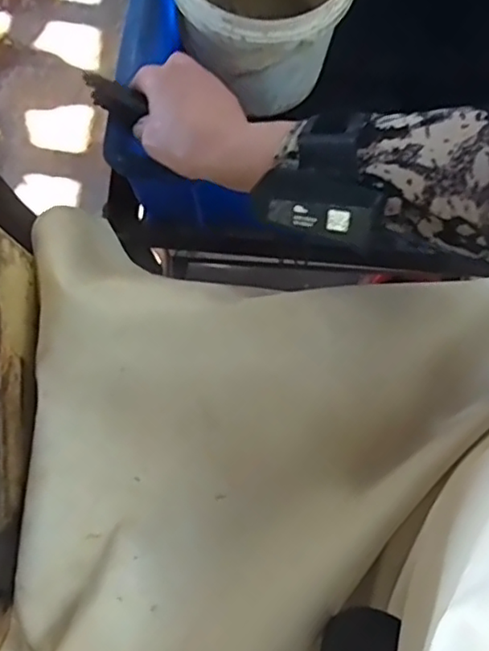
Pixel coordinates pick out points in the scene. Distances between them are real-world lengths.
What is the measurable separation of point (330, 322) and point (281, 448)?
83 mm

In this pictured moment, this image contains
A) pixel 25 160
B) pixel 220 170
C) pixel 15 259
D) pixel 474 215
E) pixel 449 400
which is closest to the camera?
pixel 474 215

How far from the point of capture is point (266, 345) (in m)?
0.384

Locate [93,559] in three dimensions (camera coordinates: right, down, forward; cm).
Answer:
(-9.9, 15.4, 41.1)

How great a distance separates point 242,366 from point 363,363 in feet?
0.243

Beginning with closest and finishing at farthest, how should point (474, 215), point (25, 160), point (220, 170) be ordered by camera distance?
point (474, 215)
point (220, 170)
point (25, 160)

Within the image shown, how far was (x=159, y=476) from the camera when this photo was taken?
1.302 feet

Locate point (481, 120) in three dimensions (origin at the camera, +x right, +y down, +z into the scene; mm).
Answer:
(119, -103, 315)

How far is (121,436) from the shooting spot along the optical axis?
386mm

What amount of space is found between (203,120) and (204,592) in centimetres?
29.7

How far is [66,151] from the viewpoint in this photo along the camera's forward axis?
1368mm

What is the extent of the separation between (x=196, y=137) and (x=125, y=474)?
221 millimetres

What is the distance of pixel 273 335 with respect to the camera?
1.258 feet

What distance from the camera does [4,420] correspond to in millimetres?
394

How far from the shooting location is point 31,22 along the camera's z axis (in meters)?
1.461

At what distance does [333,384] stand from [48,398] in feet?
0.573

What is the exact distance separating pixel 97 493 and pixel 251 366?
0.416ft

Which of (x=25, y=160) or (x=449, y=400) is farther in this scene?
(x=25, y=160)

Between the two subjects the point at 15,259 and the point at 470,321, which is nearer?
the point at 470,321

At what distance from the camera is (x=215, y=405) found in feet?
1.258

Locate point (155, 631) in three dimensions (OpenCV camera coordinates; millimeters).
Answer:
(-54, 186, 380)

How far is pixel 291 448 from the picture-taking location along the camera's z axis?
38.0 centimetres

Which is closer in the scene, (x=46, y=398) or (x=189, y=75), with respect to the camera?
(x=46, y=398)
